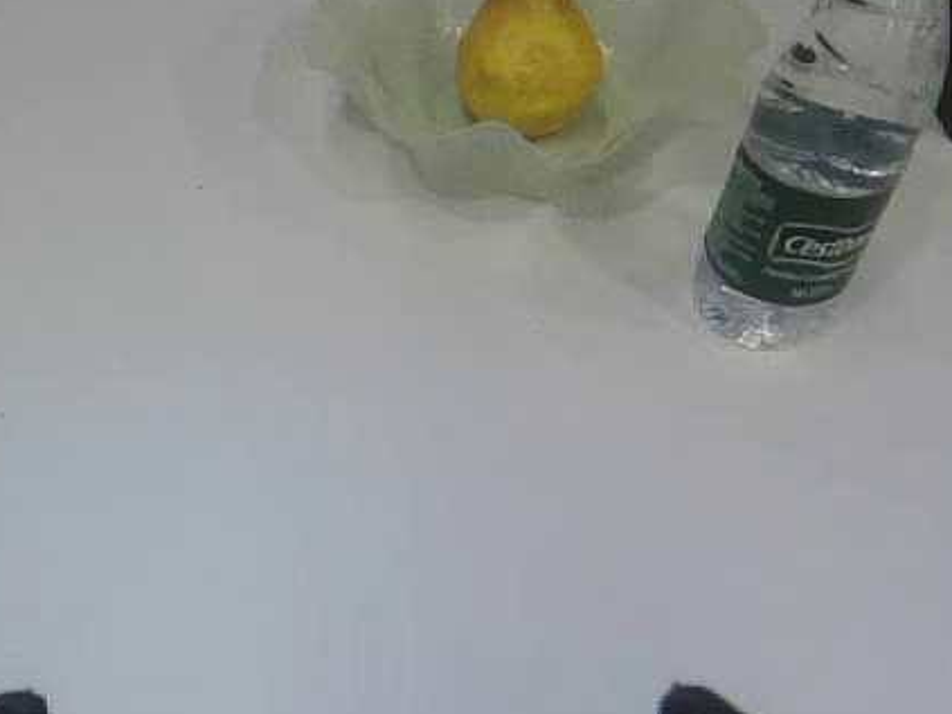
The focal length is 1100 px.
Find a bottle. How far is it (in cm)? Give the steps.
Pixel: (851, 91)
Edges: (752, 115), (895, 186)
Apparent span = √((895 - 752)² + (186 - 115)²) = 160 px
Physical span ≈ 5.5 cm
Depth = focal length · physical span / apparent span = 1100 · 5.5 / 160 = 37.8 cm
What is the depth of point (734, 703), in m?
0.355
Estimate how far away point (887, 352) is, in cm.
44.7
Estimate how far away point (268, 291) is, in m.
0.467
